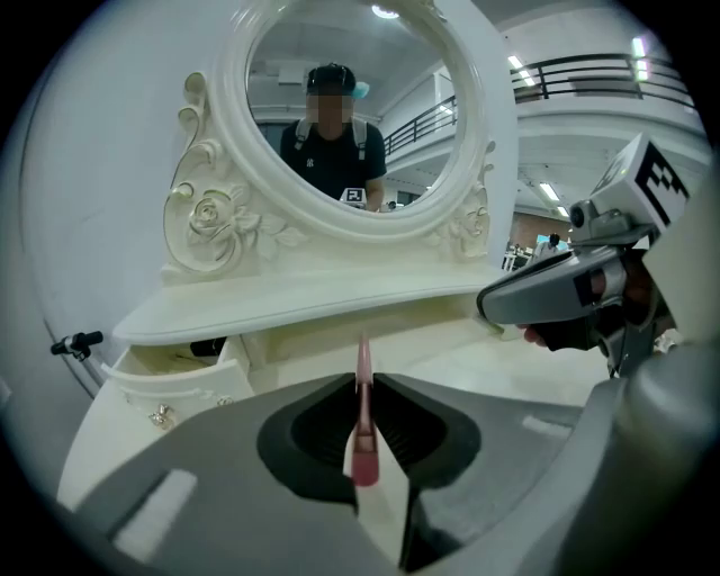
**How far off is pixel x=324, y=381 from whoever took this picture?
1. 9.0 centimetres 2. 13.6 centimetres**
1

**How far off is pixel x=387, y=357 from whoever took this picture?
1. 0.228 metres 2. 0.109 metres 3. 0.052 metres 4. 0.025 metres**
1

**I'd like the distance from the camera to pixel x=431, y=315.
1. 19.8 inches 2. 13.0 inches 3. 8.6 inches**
2

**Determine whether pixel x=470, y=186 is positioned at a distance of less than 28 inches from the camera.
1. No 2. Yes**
2

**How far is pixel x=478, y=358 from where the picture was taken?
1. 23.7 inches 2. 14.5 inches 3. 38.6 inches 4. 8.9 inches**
4

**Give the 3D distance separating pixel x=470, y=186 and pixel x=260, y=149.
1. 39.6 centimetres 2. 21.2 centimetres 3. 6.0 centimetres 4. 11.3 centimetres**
1

